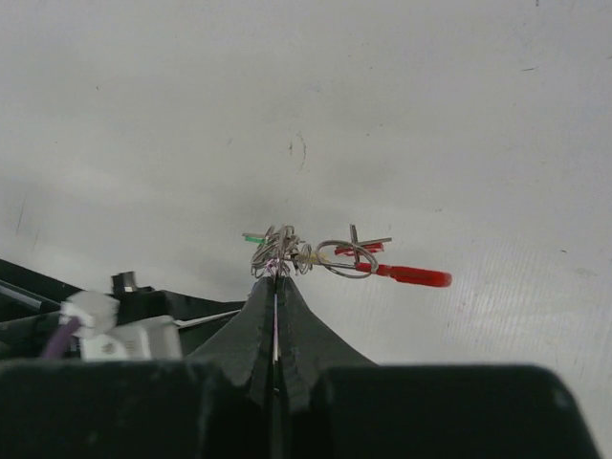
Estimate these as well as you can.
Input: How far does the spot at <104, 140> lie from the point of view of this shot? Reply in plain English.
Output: From where the picture was taken, the spot at <104, 140> is about 54.5 cm away.
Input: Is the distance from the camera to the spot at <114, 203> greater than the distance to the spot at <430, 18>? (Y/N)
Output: Y
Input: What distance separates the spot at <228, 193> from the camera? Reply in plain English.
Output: Along the camera's viewing axis, the spot at <228, 193> is 48.6 cm out.
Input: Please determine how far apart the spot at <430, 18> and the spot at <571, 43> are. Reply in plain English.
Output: The segment joining the spot at <430, 18> and the spot at <571, 43> has a length of 13.2 cm.
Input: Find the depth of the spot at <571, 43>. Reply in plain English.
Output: The camera is separated from the spot at <571, 43> by 40.0 cm.
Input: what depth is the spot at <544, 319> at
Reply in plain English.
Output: The distance between the lens and the spot at <544, 319> is 38.6 cm.
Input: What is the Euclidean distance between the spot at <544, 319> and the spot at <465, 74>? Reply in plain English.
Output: The vector from the spot at <544, 319> to the spot at <465, 74> has a length of 24.8 cm.
